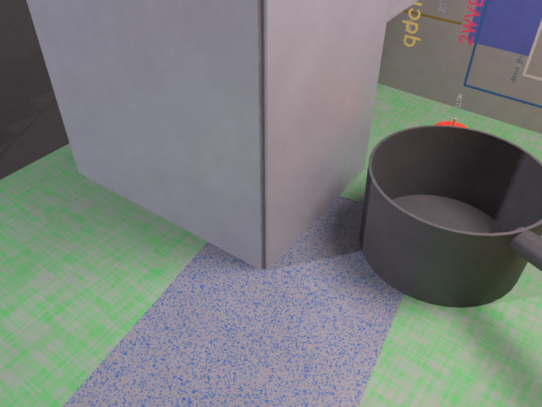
true distance the pot at (456, 198) to the spot at pixel (440, 35) - 11 inches
real distance the spot at pixel (372, 140) to the spot at pixel (454, 251) - 11 inches
the pot at (456, 198) z distance from camera - 23 inches
the spot at pixel (502, 248) camera depth - 17 inches
closer to camera (the spot at pixel (377, 15) vs the spot at pixel (440, 35)) - the spot at pixel (377, 15)
